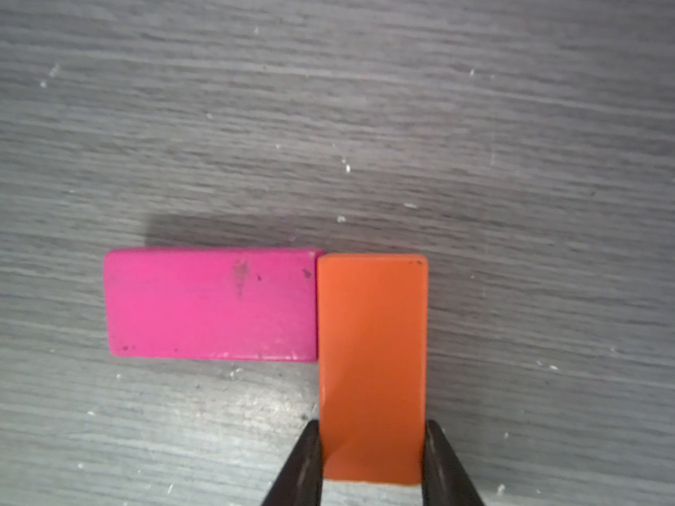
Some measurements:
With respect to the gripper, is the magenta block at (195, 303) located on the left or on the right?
My answer: left.
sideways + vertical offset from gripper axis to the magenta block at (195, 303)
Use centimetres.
You'd move 5.0 cm left and 4.2 cm up.
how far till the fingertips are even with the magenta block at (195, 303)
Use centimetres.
Something like 0.6 cm.
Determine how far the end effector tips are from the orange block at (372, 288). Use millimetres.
Close to 48 mm.
